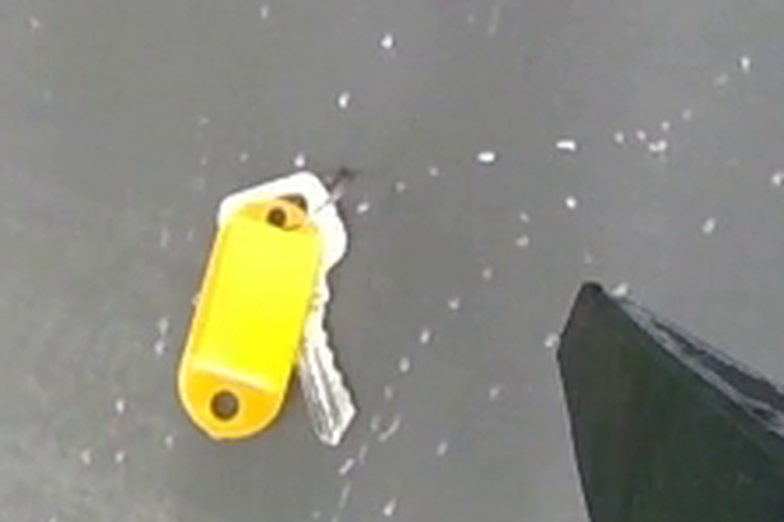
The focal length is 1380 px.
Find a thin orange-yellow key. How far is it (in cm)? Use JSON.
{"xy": [267, 264], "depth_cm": 27.6}
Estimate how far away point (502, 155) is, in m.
0.27
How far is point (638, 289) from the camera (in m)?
0.27
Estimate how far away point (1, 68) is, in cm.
29.9
